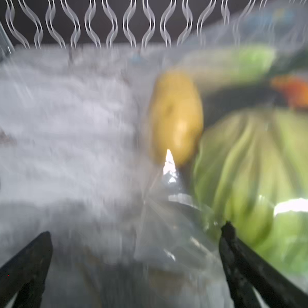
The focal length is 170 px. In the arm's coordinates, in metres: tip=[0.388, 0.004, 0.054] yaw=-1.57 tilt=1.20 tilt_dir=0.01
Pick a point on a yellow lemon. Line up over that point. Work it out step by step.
Yellow lemon: at (175, 117)
Going straight down, the gripper lands at: (135, 261)
Offset right in the picture ~ 0.033 m
Offset up in the picture ~ 0.084 m
Picture right, in the arm's axes = (cos(yaw), sin(yaw)) = (cos(-1.57), sin(-1.57)) = (0.001, -1.000)
Picture up, in the arm's axes = (-sin(yaw), cos(yaw)) = (1.000, 0.001)
Move = offset right * picture right + offset up * picture up = 0.033 * (0.001, -1.000) + 0.084 * (1.000, 0.001) = (0.084, -0.033) m
Goal = tip + move = (0.388, 0.004) + (0.084, -0.033) = (0.472, -0.029) m
Length of the move = sqrt(0.084**2 + (-0.033)**2) = 0.090 m
Lined up already (within 0.02 m)? 0.090 >= 0.02, so no
